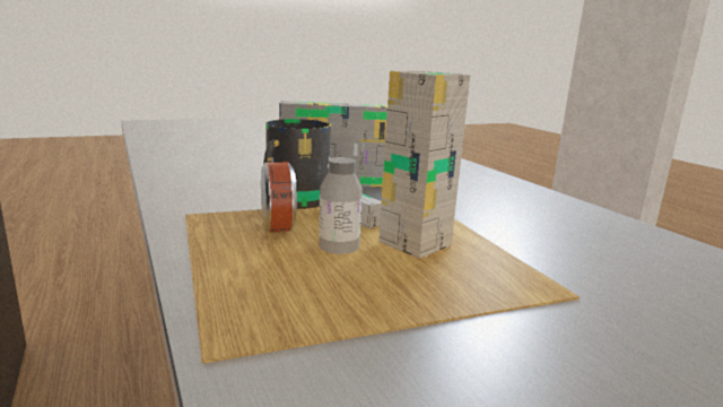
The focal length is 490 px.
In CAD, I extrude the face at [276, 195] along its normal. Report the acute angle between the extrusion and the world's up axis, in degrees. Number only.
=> 69
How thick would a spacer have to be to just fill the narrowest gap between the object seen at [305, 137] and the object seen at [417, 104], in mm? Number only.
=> 147
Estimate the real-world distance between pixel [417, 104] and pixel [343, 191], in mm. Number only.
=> 121
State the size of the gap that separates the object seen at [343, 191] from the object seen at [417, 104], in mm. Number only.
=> 26
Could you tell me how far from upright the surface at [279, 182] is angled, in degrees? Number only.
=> 41
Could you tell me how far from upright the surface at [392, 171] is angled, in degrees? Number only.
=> 0
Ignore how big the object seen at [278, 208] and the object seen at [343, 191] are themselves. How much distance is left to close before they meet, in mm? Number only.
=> 29
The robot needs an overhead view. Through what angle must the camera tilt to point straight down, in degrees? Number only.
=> 72
